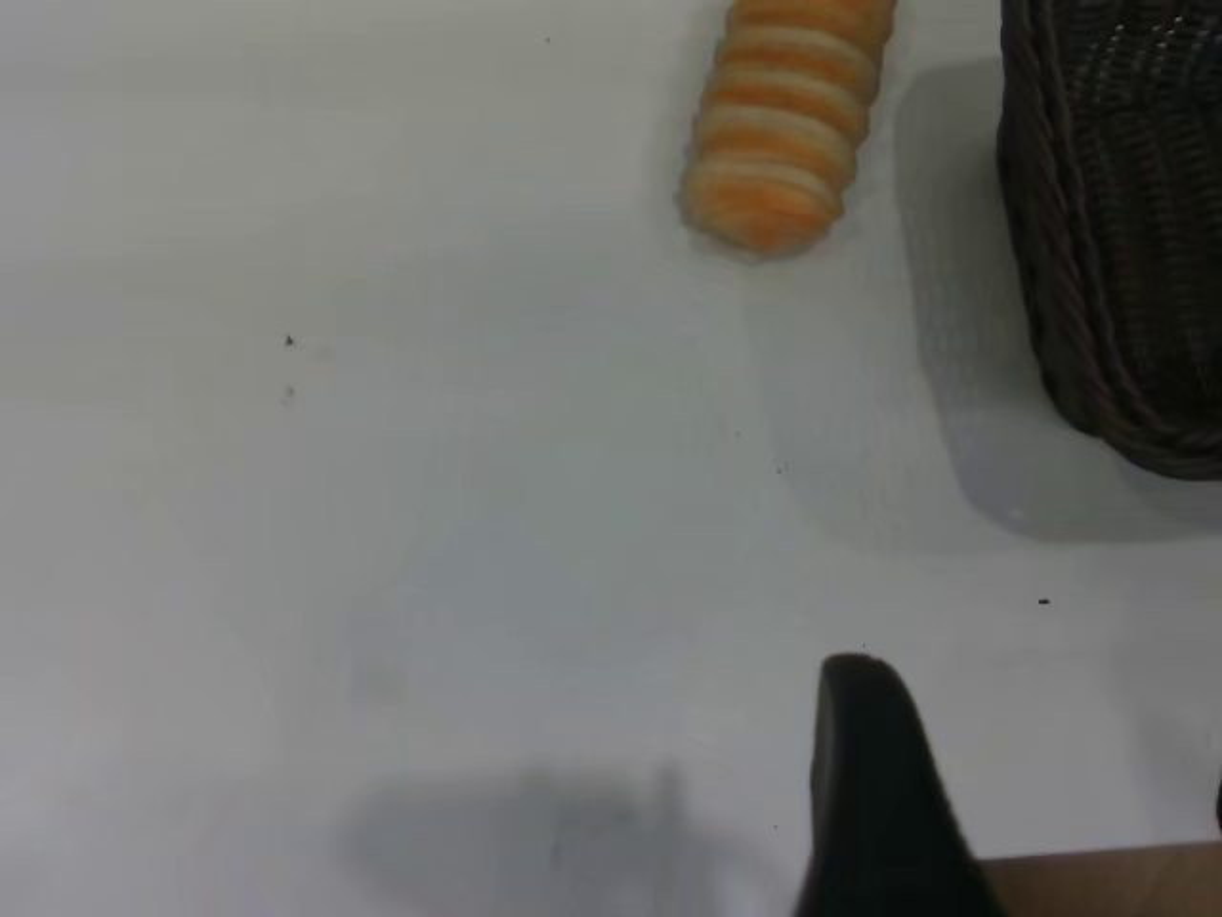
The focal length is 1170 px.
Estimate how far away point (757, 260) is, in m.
0.465
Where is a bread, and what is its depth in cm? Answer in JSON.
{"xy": [783, 115], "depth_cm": 43.8}
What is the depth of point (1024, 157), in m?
0.418
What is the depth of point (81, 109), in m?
0.470
